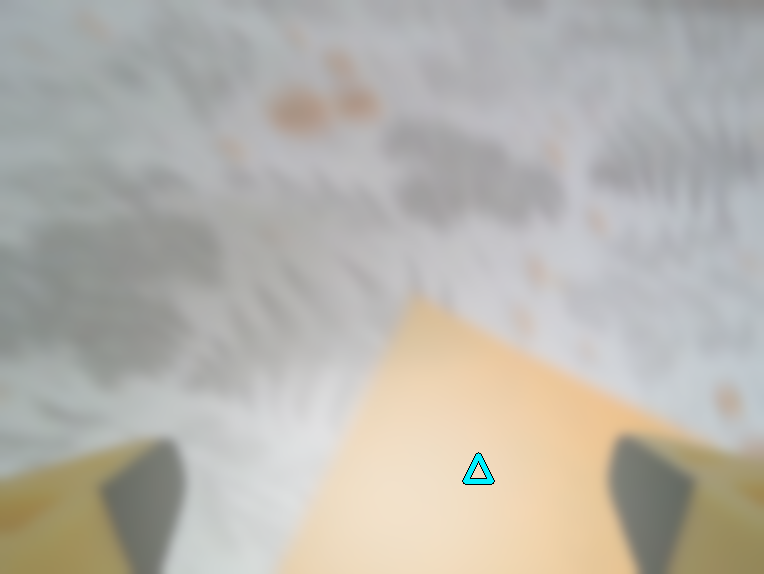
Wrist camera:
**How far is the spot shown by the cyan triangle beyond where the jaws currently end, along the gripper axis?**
Approximately 0.108 m.

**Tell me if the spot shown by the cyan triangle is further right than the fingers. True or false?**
True.

